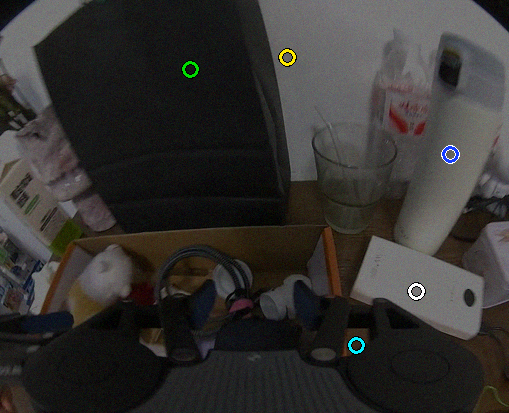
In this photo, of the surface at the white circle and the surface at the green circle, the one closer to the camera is the surface at the green circle.
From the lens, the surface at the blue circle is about 0.128 metres away.
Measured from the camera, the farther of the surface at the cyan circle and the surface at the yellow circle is the surface at the yellow circle.
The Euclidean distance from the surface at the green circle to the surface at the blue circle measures 0.209 metres.
